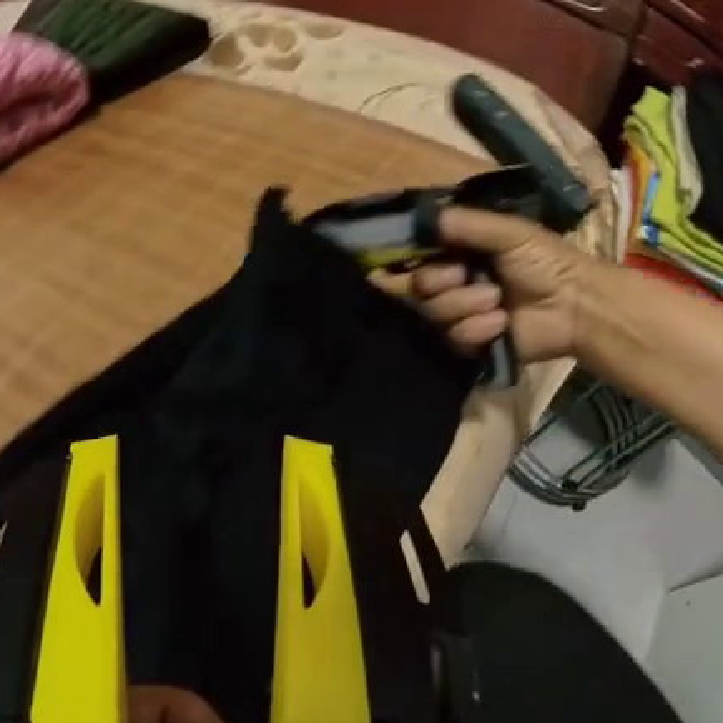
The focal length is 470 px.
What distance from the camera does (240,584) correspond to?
28.9 centimetres

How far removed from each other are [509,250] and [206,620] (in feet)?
1.012

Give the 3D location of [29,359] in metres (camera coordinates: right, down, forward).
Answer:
(-0.313, -0.014, 0.373)

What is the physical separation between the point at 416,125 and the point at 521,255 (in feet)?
1.891

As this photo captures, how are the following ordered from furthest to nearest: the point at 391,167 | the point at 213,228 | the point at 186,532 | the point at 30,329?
the point at 391,167 → the point at 213,228 → the point at 30,329 → the point at 186,532

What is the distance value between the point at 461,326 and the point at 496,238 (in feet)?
0.201

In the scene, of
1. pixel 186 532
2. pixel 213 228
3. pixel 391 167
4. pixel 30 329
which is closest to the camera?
pixel 186 532

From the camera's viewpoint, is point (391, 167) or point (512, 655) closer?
point (512, 655)

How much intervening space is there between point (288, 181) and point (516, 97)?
0.486 metres

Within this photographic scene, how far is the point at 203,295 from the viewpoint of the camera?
464mm

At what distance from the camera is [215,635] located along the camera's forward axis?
0.864ft

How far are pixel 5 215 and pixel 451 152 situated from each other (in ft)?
2.195

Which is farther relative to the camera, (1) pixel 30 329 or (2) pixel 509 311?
(1) pixel 30 329

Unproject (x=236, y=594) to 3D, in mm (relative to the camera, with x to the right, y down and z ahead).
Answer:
(-78, 157, 284)

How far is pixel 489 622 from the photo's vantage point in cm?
33.3

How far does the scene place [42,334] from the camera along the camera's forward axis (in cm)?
39.4

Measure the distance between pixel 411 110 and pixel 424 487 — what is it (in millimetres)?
661

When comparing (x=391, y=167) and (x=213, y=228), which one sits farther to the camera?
(x=391, y=167)

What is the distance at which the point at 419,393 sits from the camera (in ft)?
1.335

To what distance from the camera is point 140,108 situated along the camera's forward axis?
27.85 inches

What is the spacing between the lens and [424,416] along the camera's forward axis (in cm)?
40.2

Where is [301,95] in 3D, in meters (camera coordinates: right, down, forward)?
(-0.076, -0.487, 0.806)

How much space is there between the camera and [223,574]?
28.9 cm
